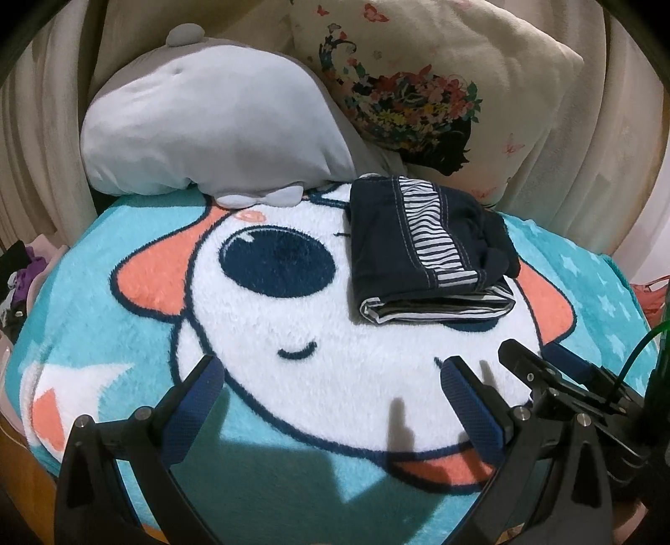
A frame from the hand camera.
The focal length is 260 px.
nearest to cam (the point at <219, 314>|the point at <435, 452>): the point at <435, 452>
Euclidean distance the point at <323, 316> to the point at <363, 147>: 22.7 centimetres
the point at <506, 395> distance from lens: 14.6 centimetres
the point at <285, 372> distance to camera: 15.0 centimetres
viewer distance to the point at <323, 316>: 18.3 centimetres
